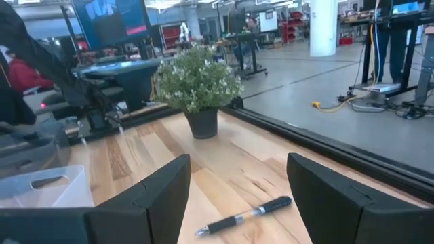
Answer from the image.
Which horizontal and vertical shift centers the end effector on the pen near (247, 216)? In mm, please. No need to be exact. Reply in plain English.
To line the gripper up with the pen near (247, 216), it should move 31mm to the right and 169mm down.
if the hand moves 59mm straight ahead, does it still fall short of the pen near (247, 216)
(yes/no)
Yes
